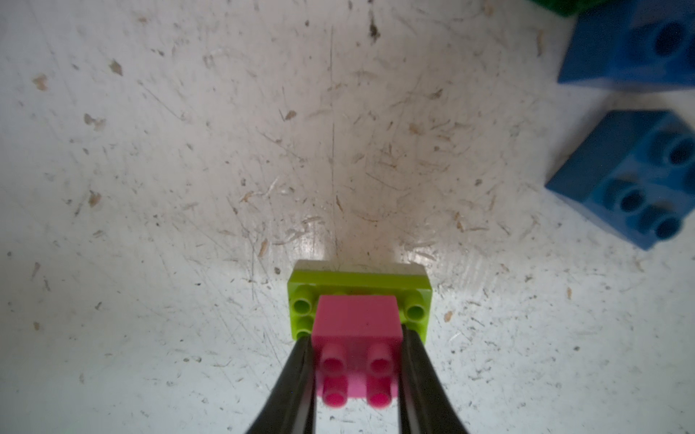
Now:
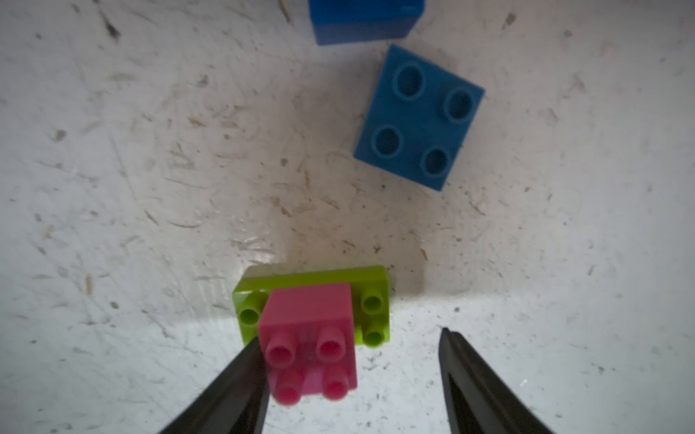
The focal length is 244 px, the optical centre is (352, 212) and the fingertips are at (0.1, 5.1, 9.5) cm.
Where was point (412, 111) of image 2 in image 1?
[665, 178]
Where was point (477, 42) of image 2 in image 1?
out of view
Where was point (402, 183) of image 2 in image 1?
[579, 226]
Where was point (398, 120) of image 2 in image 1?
[649, 184]
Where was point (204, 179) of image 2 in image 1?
[400, 181]
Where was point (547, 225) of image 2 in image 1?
out of view
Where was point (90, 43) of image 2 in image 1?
[349, 39]
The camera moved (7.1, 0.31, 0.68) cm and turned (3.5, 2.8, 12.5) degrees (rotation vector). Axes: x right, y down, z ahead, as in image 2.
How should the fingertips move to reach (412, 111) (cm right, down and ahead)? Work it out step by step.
In image 1: (665, 178)
Lens distortion: small
Corrected for the turn = (665, 178) rotated by (-3.5, -2.8, -12.5) degrees = (619, 134)
Disparity in x = 619 − 412 = 207 px
Pixels from centre = 619 − 352 = 267 px
Depth = (focal length × move right − pixels from centre × move ahead) ÷ disparity = (244 × 7.1 − 267 × 0.68) ÷ 207 = (1732.4 − 181.56) ÷ 207 = 1550.84 ÷ 207 = 7.5 cm
Right of the camera ≈ 1.8 cm
Down from the camera ≈ -2.9 cm
Offset = (right, down, depth) − fingertips = (1.8, -2.9, 7.5) − (0.1, 5.1, 9.5) = (1.7, -8.0, -2.0) cm
Between the fingers? no
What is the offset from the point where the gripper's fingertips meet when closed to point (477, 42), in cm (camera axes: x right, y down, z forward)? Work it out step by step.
In image 1: out of view, so can't triangulate
Depth ≈ 9.1 cm
Right of the camera ≈ 4.7 cm
Down from the camera ≈ -5.9 cm
Offset = (right, down, depth) − fingertips = (4.7, -5.9, 9.1) − (0.1, 5.1, 9.5) = (4.6, -11.0, -0.4) cm
Between the fingers? no
